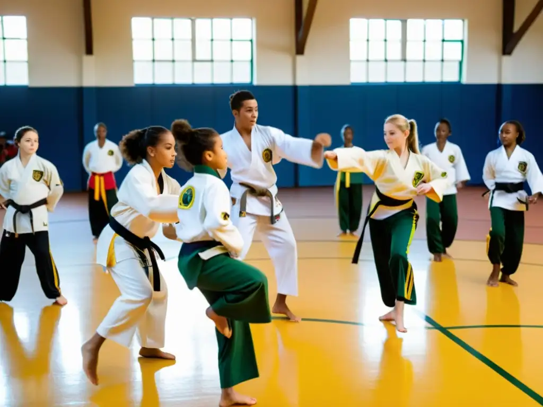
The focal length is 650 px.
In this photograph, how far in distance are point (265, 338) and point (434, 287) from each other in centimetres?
197

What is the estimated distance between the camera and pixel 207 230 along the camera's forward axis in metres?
2.95

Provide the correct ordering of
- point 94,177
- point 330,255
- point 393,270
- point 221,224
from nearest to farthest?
point 221,224, point 393,270, point 330,255, point 94,177

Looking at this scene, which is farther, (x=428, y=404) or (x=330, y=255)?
(x=330, y=255)

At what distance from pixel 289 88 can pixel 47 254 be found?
10.6m

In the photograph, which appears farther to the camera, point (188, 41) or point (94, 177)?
point (188, 41)

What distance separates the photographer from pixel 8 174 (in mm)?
4992

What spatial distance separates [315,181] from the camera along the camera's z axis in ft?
50.8

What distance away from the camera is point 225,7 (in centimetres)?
1443

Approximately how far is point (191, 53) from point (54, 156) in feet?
12.6

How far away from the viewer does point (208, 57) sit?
1456 centimetres

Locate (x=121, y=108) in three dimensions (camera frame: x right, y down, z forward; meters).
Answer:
(-3.38, -2.14, 14.56)

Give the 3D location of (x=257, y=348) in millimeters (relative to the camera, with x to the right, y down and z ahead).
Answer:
(-84, 905, 4047)

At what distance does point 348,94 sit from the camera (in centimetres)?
1509

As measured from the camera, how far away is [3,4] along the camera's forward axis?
13.9m

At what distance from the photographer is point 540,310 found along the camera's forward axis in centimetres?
484

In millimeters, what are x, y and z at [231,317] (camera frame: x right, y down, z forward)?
(-182, 526, 2984)

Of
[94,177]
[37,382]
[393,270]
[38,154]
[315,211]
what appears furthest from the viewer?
[38,154]

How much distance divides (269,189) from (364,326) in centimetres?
115

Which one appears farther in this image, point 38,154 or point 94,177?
point 38,154

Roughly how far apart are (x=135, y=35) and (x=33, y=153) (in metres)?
9.88

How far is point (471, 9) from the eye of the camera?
1507 cm

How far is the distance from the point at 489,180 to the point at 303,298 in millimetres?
2040
